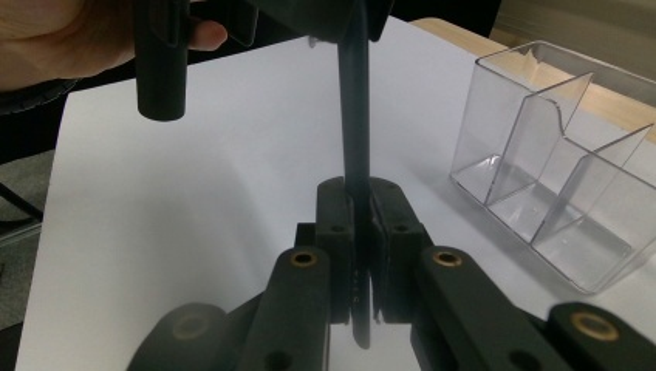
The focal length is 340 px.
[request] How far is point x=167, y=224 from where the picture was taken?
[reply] 10.5 inches.
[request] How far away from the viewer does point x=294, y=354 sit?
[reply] 1.9 inches.
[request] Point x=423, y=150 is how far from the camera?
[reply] 12.1 inches.
